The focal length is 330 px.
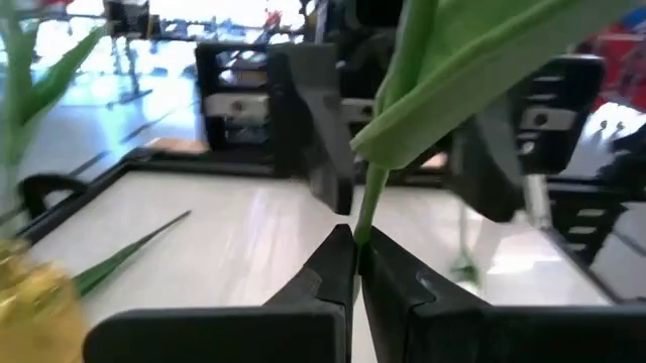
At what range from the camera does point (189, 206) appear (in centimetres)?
52.8

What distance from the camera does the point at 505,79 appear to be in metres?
0.072

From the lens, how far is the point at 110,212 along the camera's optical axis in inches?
19.51

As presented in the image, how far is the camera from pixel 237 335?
3.6cm

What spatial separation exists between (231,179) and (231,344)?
23.96 inches

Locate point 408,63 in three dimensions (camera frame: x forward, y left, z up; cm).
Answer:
(7.6, -1.9, 2.8)

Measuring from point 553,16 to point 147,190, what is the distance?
2.013 feet

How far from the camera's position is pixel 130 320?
0.116 feet

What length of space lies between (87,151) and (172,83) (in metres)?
1.539

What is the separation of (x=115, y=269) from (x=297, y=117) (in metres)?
0.369

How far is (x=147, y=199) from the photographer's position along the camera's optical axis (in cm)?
53.6

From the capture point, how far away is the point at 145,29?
3440mm

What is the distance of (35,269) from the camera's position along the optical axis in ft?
0.790

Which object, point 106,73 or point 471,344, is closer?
point 471,344

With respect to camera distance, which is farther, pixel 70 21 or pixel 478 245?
pixel 70 21

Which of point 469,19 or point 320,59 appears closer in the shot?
point 469,19

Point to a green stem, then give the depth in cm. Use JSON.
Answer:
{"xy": [371, 197], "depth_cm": 9.3}

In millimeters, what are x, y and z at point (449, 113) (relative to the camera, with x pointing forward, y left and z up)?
(77, -29, 17)
